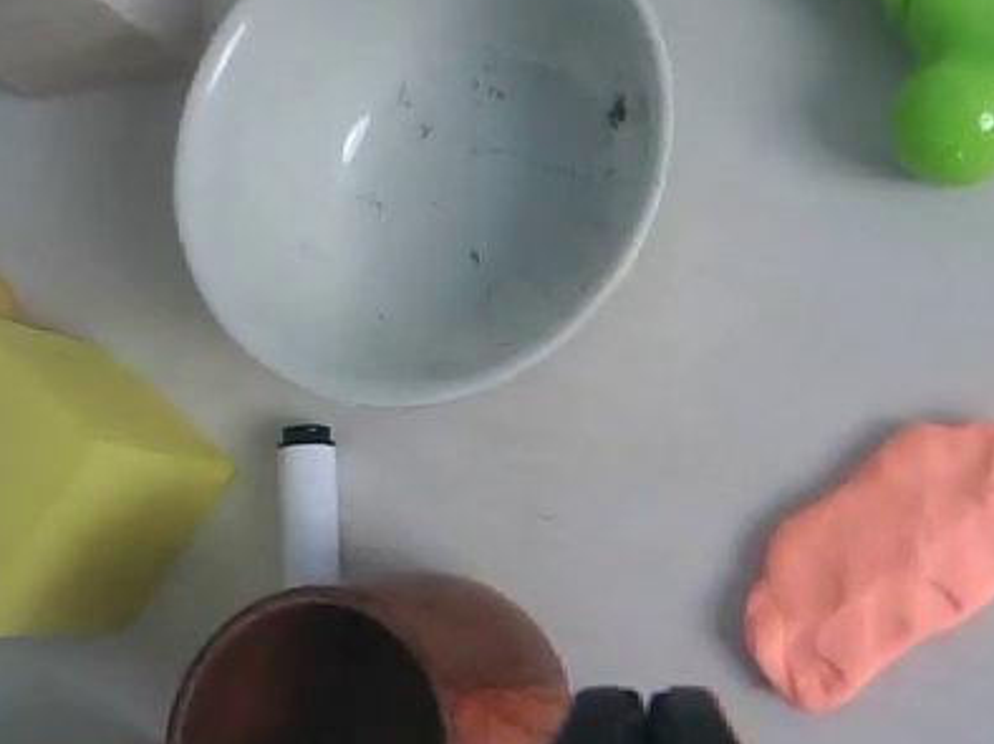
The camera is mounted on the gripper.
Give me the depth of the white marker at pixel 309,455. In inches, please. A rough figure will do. 13
